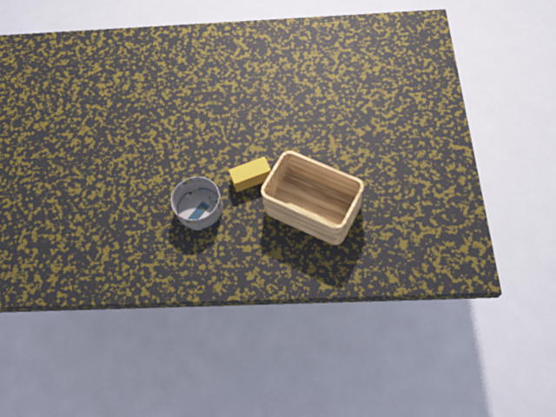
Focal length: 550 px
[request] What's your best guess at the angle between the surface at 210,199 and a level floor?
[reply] 0°
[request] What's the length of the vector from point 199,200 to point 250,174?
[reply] 12.5 cm
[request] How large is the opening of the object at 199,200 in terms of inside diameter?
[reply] 9.7 cm
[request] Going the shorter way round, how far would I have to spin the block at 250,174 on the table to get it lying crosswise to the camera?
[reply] 21°
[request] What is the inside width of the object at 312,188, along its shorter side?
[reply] 10.7 cm
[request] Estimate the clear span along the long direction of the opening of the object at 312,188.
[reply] 17.0 cm
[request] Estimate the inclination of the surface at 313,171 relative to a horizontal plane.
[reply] 90°
